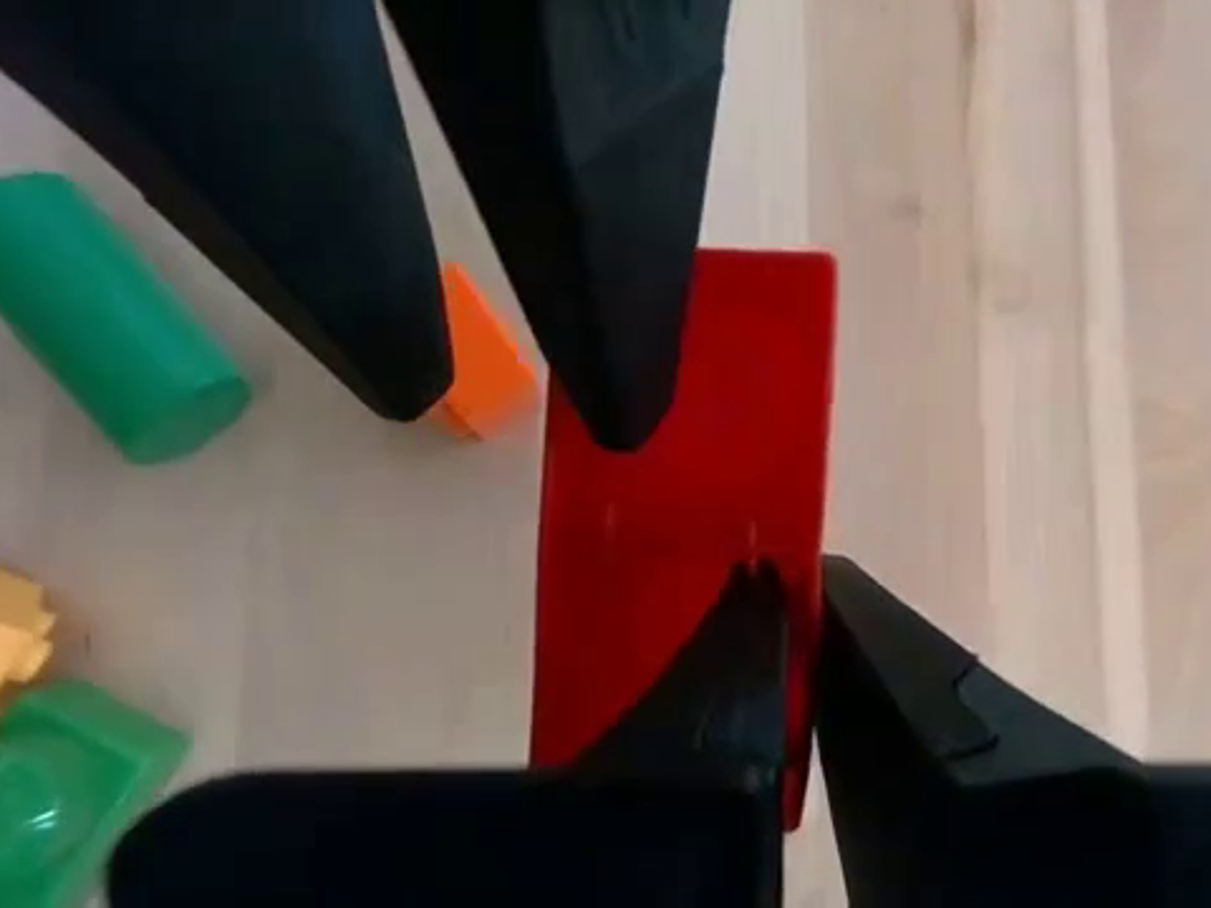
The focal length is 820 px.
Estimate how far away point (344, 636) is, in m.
0.201
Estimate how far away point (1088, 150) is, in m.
0.241
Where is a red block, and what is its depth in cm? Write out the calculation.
Location: (705, 503)
Opposite edges: (540, 527), (817, 540)
Apparent size = √((817 - 540)² + (540 - 527)²) = 277 px
Physical size ≈ 3.1 cm
Depth = focal length × physical size / apparent size = 820 × 3.1 / 277 = 9.2 cm
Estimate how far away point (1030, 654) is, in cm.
21.9
